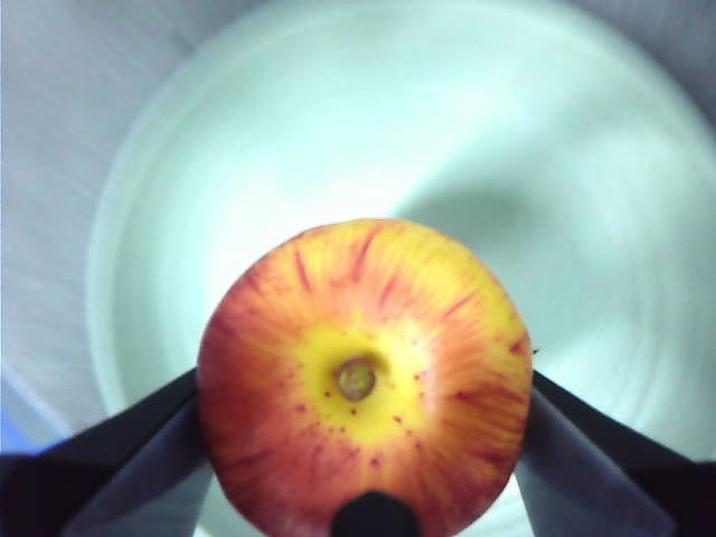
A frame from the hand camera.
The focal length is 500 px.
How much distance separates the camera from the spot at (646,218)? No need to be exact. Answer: 16 cm
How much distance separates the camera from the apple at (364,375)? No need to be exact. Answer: 9 cm
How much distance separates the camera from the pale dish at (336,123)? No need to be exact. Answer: 17 cm
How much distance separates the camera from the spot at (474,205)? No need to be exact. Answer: 17 cm
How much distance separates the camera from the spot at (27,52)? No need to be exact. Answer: 20 cm
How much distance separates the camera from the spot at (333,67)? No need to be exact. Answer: 17 cm
